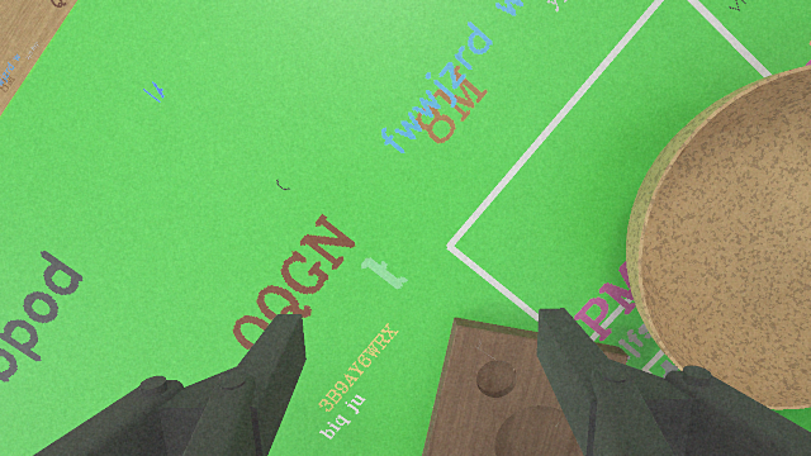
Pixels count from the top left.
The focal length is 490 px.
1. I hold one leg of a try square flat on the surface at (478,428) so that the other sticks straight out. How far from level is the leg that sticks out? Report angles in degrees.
about 90 deg
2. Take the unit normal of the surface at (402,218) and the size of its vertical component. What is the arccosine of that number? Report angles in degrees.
about 0 deg
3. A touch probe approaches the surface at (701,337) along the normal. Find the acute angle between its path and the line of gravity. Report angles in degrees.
about 50 deg
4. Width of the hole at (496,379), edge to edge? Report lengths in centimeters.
about 1.6 cm
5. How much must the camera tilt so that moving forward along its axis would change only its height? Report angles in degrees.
about 12 deg
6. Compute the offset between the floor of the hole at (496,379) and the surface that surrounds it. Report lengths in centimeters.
about 0.4 cm
